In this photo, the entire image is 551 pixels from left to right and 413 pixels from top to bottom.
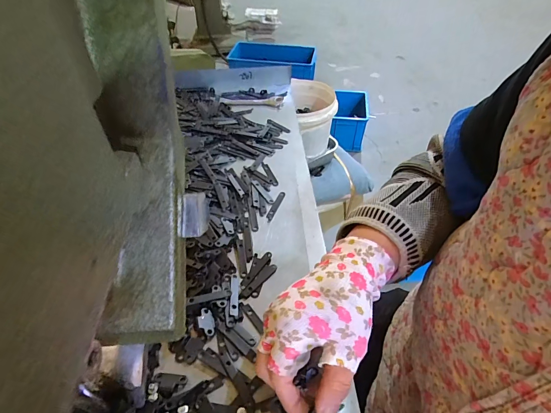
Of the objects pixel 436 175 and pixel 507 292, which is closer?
pixel 507 292

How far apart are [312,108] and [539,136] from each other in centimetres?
74.8

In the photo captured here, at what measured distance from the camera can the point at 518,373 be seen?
0.195m

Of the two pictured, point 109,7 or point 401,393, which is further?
point 401,393

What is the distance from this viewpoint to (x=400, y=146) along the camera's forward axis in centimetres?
182.8

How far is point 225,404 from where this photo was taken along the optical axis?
0.276 meters

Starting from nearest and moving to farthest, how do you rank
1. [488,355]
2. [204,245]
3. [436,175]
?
1. [488,355]
2. [436,175]
3. [204,245]

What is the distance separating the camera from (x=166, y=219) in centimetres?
14.3

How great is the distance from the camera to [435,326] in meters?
0.262

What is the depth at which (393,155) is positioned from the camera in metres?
1.788

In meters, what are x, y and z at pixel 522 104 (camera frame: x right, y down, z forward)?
(0.156, -0.064, 0.206)

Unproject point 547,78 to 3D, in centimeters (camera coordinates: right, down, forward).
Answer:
(16.2, -7.7, 19.5)

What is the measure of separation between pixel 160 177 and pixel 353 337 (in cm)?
18.4

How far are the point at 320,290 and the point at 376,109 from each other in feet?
6.639

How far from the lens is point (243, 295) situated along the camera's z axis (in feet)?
1.125

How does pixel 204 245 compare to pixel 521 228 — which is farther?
pixel 204 245

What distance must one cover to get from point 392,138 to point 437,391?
1.782 meters

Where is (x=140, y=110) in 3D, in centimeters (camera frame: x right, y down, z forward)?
(-5.6, -4.0, 13.5)

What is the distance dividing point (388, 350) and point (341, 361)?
20.9 centimetres

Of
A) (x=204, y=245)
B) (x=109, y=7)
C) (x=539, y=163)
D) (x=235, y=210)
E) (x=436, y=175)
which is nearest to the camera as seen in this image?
(x=109, y=7)

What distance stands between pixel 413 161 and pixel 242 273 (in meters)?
0.223

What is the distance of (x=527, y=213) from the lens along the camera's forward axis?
0.630ft

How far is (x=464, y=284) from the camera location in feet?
0.782
